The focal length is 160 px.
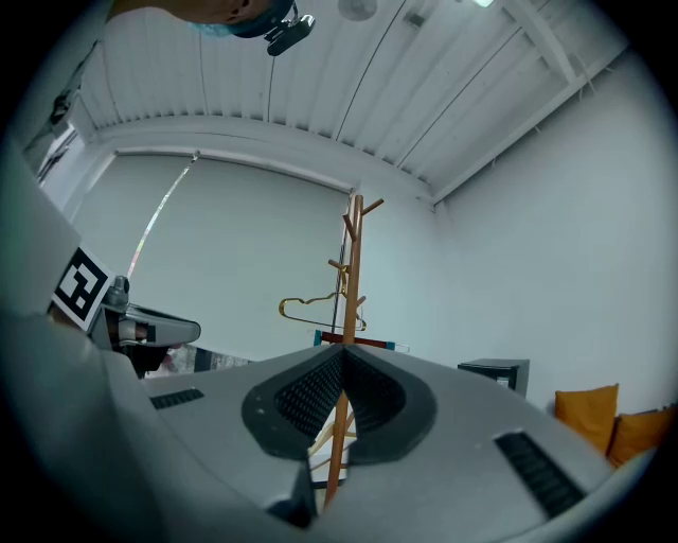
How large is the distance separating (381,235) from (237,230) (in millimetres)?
1175

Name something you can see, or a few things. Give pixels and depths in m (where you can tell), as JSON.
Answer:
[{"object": "pole", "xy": [354, 277], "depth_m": 0.474}, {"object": "hanger", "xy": [318, 311]}]

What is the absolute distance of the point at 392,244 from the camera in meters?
1.317

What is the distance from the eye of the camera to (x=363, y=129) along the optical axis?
1.248 meters

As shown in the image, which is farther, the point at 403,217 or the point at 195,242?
the point at 403,217

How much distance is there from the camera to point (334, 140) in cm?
138.7

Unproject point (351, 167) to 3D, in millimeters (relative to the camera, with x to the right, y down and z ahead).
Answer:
(96, -1008, 1435)

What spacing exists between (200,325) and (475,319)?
6.860 feet

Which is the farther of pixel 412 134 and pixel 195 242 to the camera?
pixel 412 134

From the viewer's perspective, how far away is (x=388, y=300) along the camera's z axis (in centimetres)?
113.7

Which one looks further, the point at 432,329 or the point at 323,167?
the point at 323,167

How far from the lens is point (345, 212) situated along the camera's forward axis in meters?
1.536

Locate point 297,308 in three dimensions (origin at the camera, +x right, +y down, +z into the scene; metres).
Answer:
(-0.322, 0.288, 1.120)

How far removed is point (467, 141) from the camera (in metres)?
1.062

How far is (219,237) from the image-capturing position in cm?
106.0

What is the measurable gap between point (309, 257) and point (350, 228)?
0.830m

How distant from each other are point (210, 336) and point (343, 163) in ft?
5.996

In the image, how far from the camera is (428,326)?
1.207m
